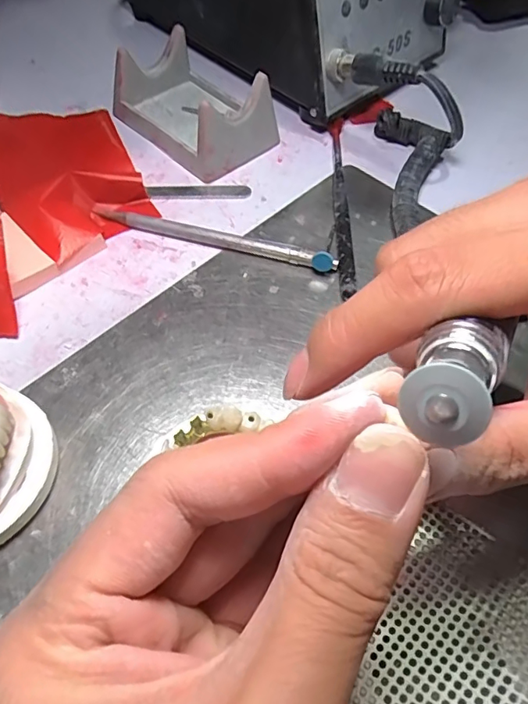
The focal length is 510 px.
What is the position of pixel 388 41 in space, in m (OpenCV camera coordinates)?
(0.085, -0.213, 0.348)

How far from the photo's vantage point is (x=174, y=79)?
1.167 ft

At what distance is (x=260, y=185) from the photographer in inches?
12.43

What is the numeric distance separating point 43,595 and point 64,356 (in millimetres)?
164

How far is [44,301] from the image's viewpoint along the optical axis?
0.260m

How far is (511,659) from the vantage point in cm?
15.9

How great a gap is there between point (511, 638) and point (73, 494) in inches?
6.54

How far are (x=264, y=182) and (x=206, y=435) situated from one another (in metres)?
0.190

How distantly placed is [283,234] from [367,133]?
0.117 meters

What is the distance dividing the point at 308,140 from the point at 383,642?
0.296 m

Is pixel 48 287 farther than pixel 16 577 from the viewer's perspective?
Yes

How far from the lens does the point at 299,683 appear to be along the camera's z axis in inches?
3.09

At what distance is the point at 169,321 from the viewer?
0.834 feet

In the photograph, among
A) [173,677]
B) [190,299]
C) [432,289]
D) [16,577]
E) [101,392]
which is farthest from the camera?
[190,299]

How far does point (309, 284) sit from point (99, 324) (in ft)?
0.363

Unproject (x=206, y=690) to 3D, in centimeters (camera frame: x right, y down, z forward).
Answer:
(-1.0, 5.7, 8.6)

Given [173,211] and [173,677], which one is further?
[173,211]

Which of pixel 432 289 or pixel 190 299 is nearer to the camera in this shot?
pixel 432 289

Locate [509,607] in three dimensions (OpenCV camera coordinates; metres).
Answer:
(0.083, 0.086, 0.171)

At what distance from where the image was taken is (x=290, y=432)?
0.315 ft

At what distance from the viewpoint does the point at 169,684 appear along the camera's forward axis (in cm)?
8.8

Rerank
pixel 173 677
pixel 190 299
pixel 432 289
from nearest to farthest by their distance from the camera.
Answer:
pixel 173 677 → pixel 432 289 → pixel 190 299

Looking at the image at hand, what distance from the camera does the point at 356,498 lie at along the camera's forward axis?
0.095m
